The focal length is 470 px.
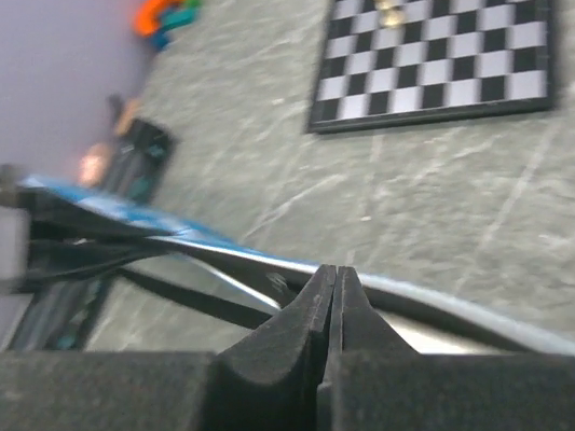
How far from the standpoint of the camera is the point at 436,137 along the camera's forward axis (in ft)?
1.812

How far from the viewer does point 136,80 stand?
3.161ft

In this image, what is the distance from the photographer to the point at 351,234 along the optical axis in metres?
0.563

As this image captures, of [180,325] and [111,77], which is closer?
[180,325]

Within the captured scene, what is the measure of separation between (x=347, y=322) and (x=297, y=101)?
0.629m

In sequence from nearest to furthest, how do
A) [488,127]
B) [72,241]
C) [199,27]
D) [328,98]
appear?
[72,241], [488,127], [328,98], [199,27]

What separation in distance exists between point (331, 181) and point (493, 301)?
0.839 ft

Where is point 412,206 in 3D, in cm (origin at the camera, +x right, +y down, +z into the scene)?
(14.7, -1.1, 53.4)

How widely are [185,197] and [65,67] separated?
331 millimetres

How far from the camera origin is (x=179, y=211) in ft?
2.401

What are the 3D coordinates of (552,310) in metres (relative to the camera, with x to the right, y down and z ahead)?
(0.253, 0.091, 0.415)

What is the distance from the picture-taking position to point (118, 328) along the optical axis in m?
0.705

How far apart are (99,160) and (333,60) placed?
17.79 inches

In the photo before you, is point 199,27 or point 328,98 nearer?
point 328,98

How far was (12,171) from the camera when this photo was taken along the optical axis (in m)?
0.313

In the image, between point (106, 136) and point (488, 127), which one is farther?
point (106, 136)

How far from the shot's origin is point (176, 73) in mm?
877

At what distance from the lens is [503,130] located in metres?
0.510

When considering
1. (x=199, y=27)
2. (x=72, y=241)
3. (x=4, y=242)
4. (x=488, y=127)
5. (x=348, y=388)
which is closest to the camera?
(x=348, y=388)

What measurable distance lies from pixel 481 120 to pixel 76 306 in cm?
61.1

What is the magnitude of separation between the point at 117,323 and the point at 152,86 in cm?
43.6

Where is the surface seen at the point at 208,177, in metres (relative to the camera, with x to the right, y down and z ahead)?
(-0.115, -0.057, 0.729)

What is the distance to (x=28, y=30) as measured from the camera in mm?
797
